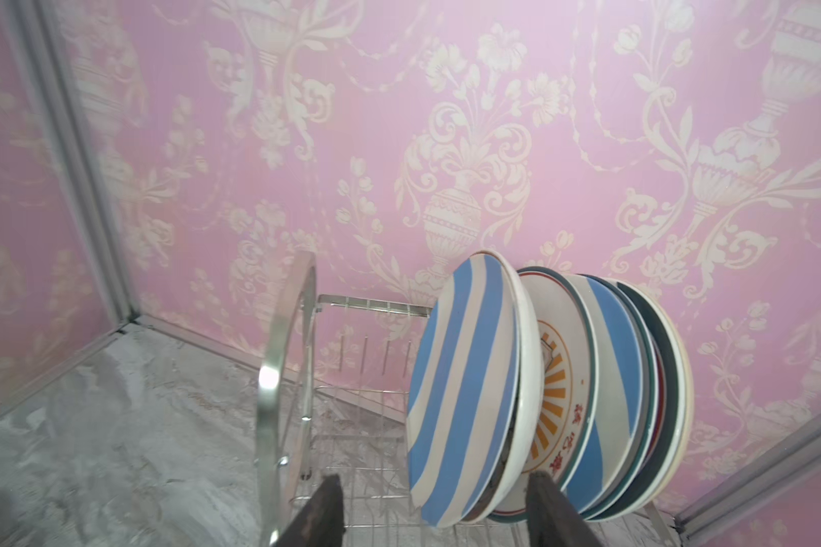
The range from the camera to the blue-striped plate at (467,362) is 27.0 cm.
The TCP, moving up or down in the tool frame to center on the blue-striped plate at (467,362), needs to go 7.7 cm down.
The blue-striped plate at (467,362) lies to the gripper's right.
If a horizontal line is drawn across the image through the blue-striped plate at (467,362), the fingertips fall below it.
